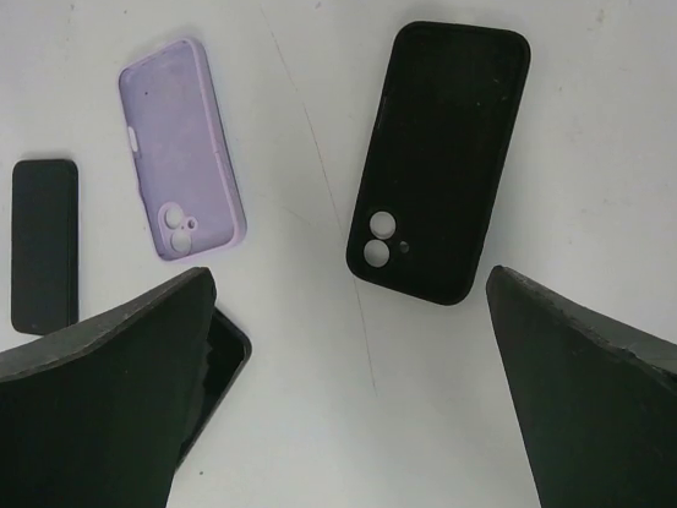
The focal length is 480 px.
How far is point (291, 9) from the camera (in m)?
0.315
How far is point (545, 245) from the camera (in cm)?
25.4
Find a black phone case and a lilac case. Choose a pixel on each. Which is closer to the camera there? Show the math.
Black phone case: at (454, 77), depth ≈ 26.6 cm
Lilac case: at (189, 191), depth ≈ 34.8 cm
Depths: 26.6 < 34.8
Answer: black phone case
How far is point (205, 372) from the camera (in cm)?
33.9
